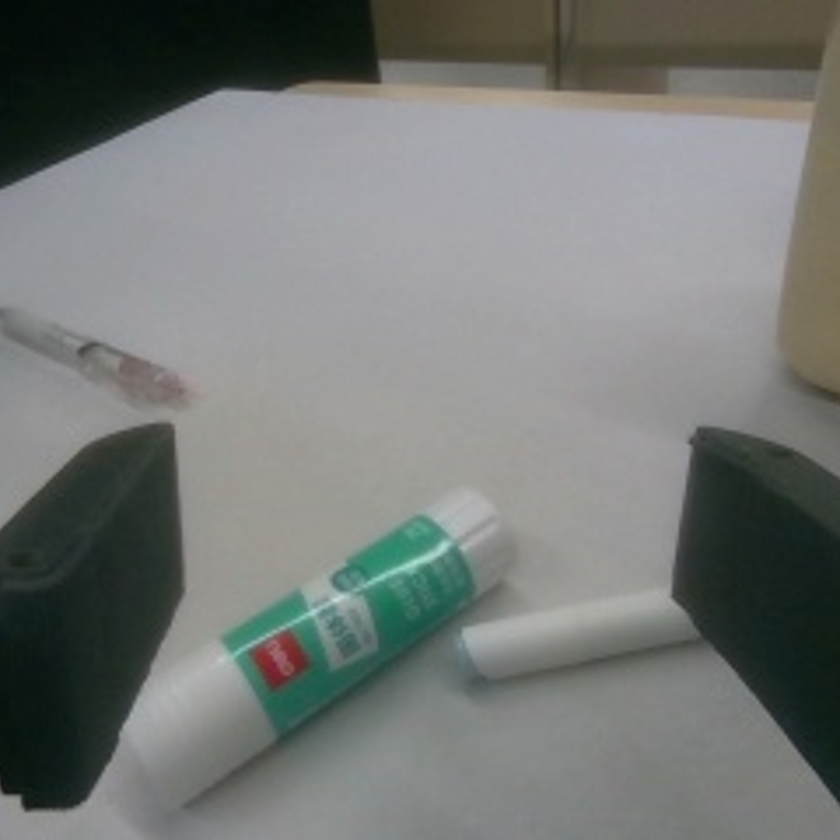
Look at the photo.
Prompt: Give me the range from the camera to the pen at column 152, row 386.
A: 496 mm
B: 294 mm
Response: B: 294 mm

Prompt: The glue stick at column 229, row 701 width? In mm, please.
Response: 24 mm.

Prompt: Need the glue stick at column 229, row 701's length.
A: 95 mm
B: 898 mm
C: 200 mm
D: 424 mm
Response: A: 95 mm

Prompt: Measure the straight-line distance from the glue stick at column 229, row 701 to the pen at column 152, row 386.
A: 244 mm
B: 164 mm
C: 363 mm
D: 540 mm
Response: B: 164 mm

